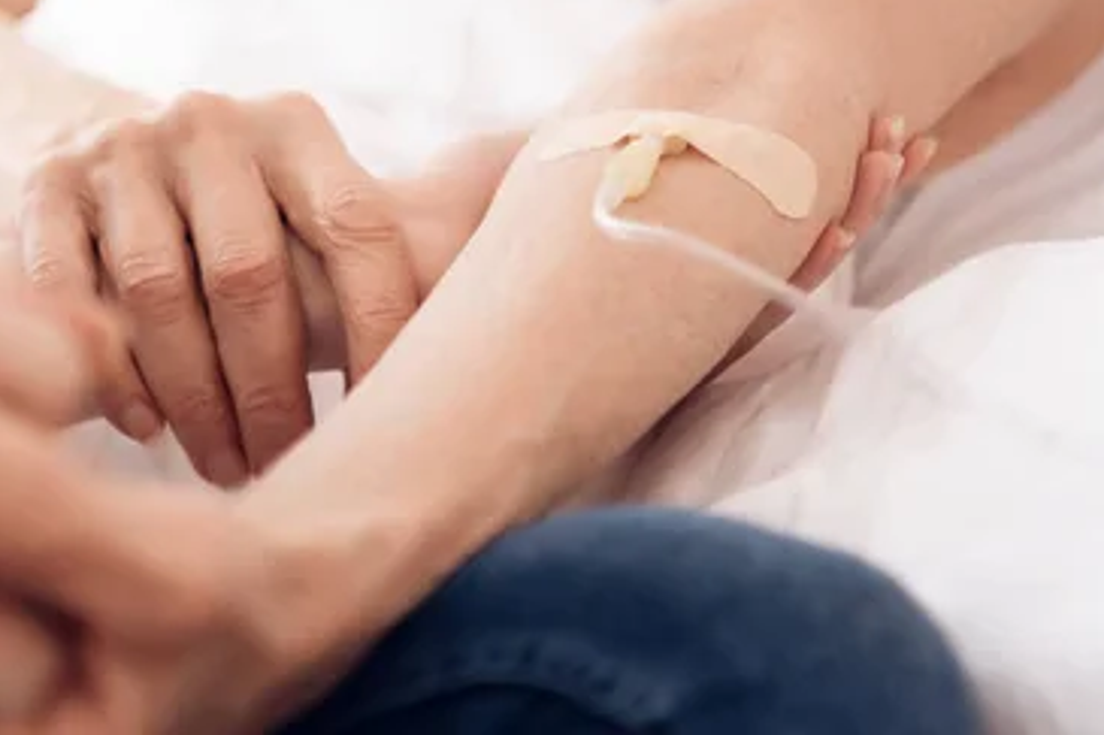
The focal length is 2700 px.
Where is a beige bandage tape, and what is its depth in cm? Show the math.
Location: (682, 134)
Edge pixels: (545, 131), (818, 173)
Size in the image = √((818 - 545)² + (173 - 131)²) = 276 px
True size ≈ 7.5 cm
Depth = focal length · true size / size in the image = 2700 · 7.5 / 276 = 73.4 cm
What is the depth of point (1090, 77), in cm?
87.9
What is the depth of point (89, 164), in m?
0.796
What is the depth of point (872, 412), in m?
0.701
